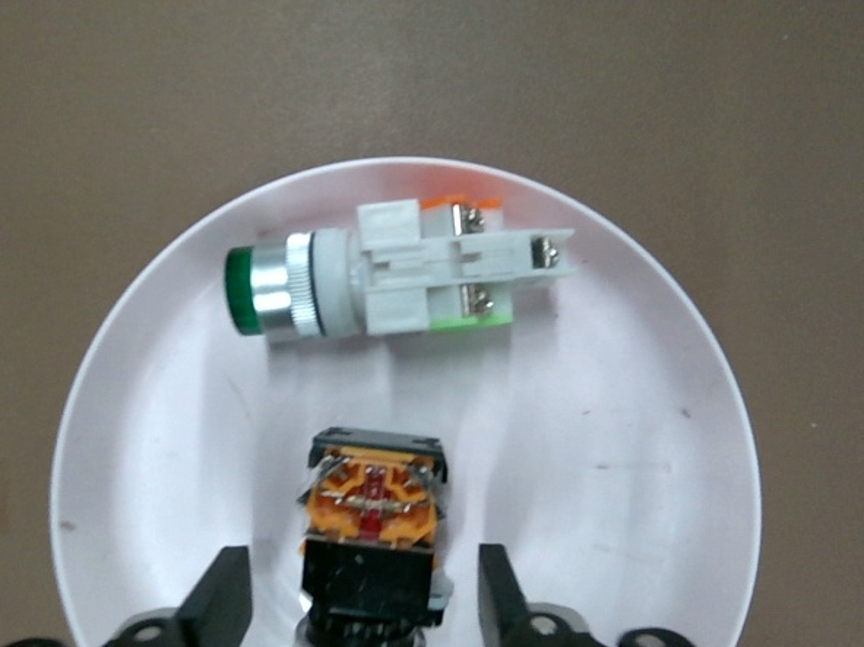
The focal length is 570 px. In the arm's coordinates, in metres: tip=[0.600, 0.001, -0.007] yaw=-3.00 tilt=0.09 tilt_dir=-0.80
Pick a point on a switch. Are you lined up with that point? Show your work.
Switch: pixel (374, 511)
Going straight down, the gripper lands at: (365, 570)
Offset right in the picture ≈ 0.005 m
Offset up in the picture ≈ 0.023 m
Picture right, in the arm's axes = (cos(yaw), sin(yaw)) = (cos(-3.00), sin(-3.00)) = (-0.990, -0.141)
Picture up, in the arm's axes = (-sin(yaw), cos(yaw)) = (0.141, -0.990)
Move = offset right * picture right + offset up * picture up = 0.005 * (-0.990, -0.141) + 0.023 * (0.141, -0.990) = (-0.002, -0.023) m
New position = tip + move = (0.600, 0.001) + (-0.002, -0.023) = (0.598, -0.022) m
Distance to move = sqrt((-0.002)^2 + (-0.023)^2) = 0.023 m
Lined up (within 0.02 m)? 0.023 >= 0.02, so no
